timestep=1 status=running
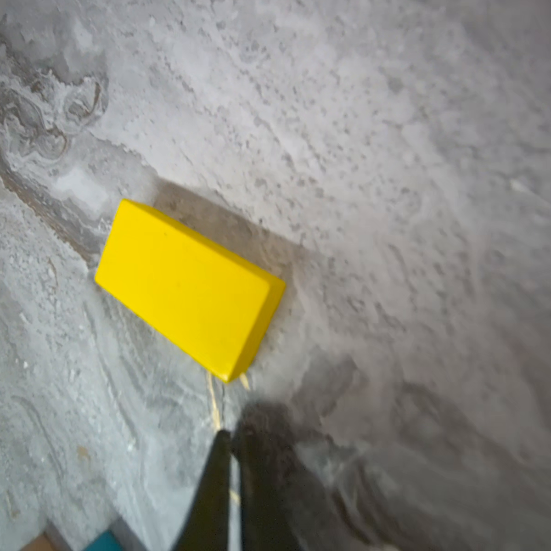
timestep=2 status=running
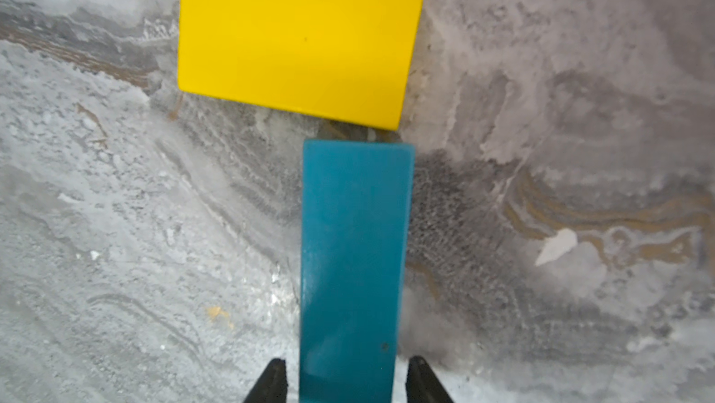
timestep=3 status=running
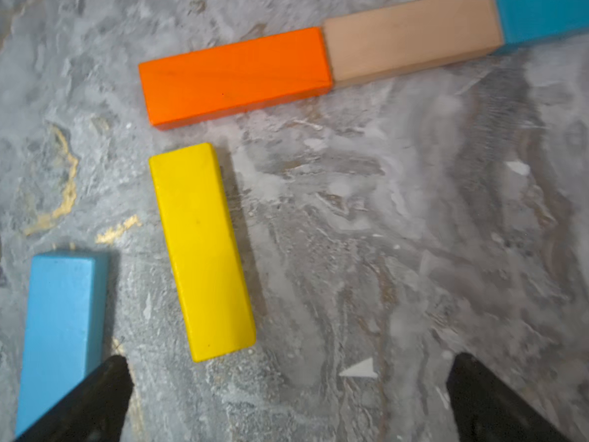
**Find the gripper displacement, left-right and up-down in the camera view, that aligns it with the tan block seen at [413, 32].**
Right: 2.3 inches and up: 3.0 inches

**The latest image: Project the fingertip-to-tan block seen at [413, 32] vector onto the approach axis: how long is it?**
4.6 inches

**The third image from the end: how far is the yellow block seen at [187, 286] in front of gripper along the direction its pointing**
0.6 inches

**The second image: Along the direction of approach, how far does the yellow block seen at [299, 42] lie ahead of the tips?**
0.8 inches

